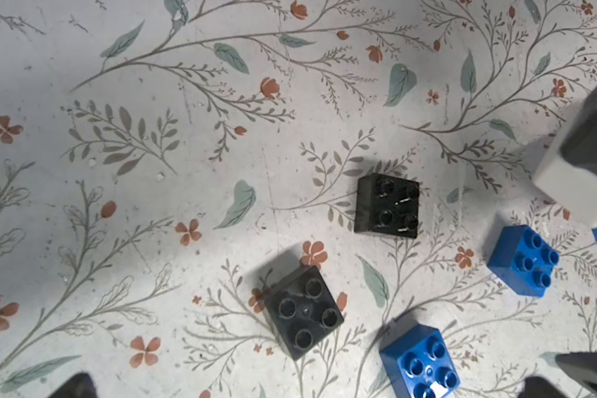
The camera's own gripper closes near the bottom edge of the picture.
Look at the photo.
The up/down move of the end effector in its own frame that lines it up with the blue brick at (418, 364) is 0.098 metres down.
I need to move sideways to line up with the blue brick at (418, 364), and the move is 0.053 metres to the right.
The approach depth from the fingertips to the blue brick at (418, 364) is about 0.087 metres.
